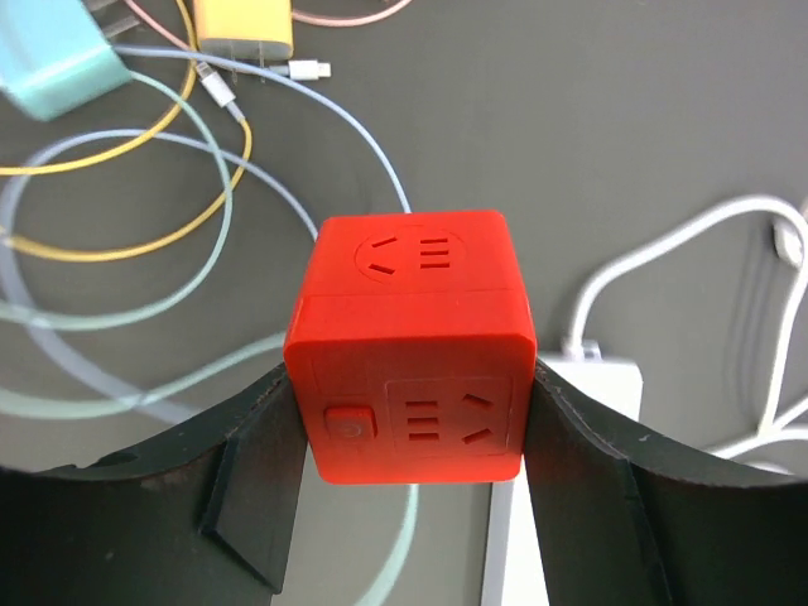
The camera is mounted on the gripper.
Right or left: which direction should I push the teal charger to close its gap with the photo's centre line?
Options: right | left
right
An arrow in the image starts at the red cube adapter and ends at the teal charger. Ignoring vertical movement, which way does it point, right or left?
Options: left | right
left
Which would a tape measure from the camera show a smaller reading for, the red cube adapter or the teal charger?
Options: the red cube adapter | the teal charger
the red cube adapter
